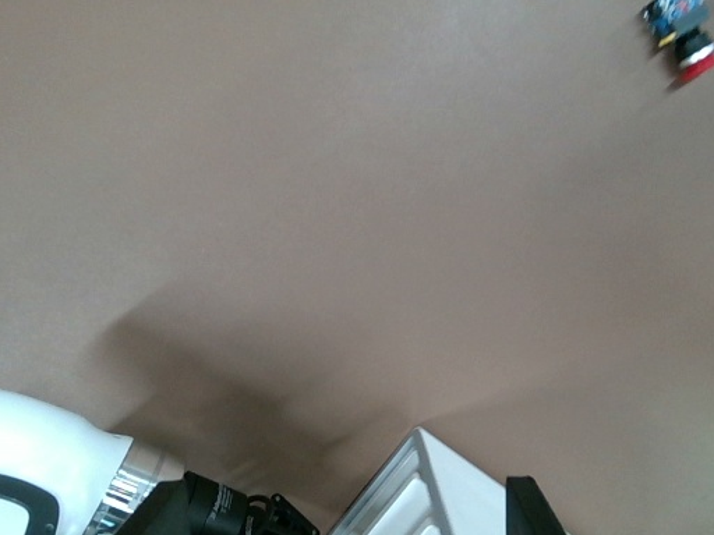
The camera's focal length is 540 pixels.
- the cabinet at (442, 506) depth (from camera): 392 mm
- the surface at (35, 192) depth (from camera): 504 mm
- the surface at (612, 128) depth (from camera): 500 mm
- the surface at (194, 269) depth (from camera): 516 mm
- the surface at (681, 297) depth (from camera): 527 mm
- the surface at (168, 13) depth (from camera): 481 mm
